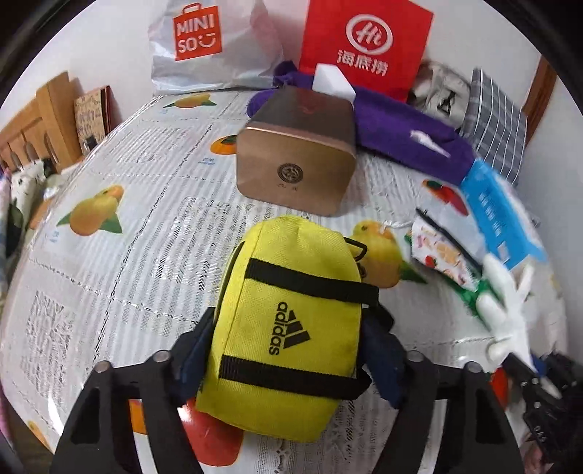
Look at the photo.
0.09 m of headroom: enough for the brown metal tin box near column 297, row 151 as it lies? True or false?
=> True
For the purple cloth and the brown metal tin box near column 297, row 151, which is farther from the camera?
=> The purple cloth
